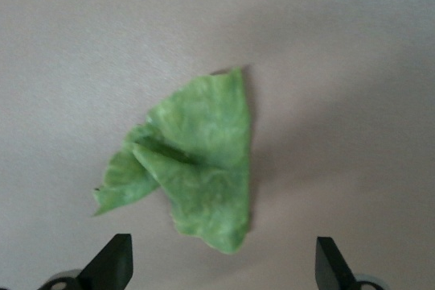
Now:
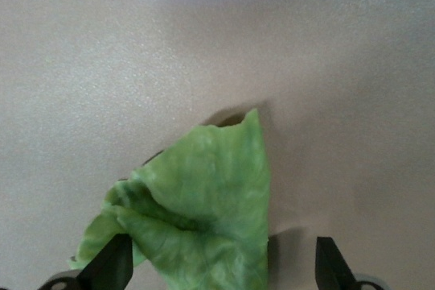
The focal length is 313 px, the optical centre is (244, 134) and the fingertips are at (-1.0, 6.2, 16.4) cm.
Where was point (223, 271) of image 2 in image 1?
[214, 194]
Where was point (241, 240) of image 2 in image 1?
[227, 168]
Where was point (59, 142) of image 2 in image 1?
[91, 95]
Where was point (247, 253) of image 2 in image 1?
[232, 179]
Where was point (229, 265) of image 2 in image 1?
[218, 189]
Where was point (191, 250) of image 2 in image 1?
[190, 176]
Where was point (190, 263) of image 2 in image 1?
[189, 187]
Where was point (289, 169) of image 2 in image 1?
[266, 121]
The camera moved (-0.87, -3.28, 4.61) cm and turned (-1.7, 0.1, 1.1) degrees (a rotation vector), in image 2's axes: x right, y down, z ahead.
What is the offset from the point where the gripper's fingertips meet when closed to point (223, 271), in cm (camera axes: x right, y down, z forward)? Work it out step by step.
In image 1: (214, 194)
Lens distortion: small
With the camera's turn undone = (214, 194) rotated by (1.7, -0.1, -1.1) degrees = (215, 185)
Disparity in y = 185 - 271 = -86 px
Pixels from centre = 185 - 134 = 51 px
Depth = (focal length * move down - pixels from centre * move ahead) / disparity = (313 * (-3.28) - 51 * 4.61) / (-86) = (-1026.64 - 235.11) / (-86) = -1261.75 / (-86) = 14.7 cm
Right of the camera = (x - centre x) * depth / focal length = (223 - 244) * 14.7 / 313 = -1.0 cm
Down from the camera = (y - centre y) * depth / focal length = (271 - 134) * 14.7 / 313 = 6.4 cm
Offset = (right, down, depth) - fingertips = (-1.0, 6.4, 14.7) - (-1.0, 6.2, 16.4) = (0.0, 0.2, -1.7) cm
Is that point where the fingertips would close? yes
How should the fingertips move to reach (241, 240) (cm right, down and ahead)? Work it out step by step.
In image 1: (227, 168)
Lens distortion: small
With the camera's turn undone = (227, 168) rotated by (1.7, -0.1, -1.1) degrees = (227, 159)
Disparity in y = 159 - 240 = -81 px
Pixels from centre = 159 - 134 = 25 px
Depth = (focal length * move down - pixels from centre * move ahead) / disparity = (313 * (-3.28) - 25 * 4.61) / (-81) = (-1026.64 - 115.25) / (-81) = -1141.89 / (-81) = 14.1 cm
Right of the camera = (x - centre x) * depth / focal length = (241 - 244) * 14.1 / 313 = -0.1 cm
Down from the camera = (y - centre y) * depth / focal length = (240 - 134) * 14.1 / 313 = 4.8 cm
Offset = (right, down, depth) - fingertips = (-0.1, 4.8, 14.1) - (-1.0, 6.2, 16.4) = (0.9, -1.4, -2.3) cm
Is that point where the fingertips would close? maybe
